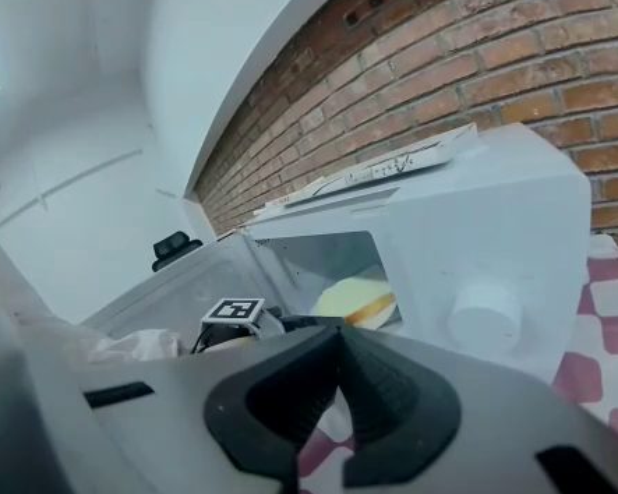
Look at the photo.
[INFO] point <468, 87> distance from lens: 26cm.
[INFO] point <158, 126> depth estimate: 173cm.
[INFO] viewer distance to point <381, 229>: 16cm.
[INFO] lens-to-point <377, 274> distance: 36cm.
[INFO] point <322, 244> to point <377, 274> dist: 20cm.
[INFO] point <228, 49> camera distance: 50cm.
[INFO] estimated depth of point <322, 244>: 53cm.
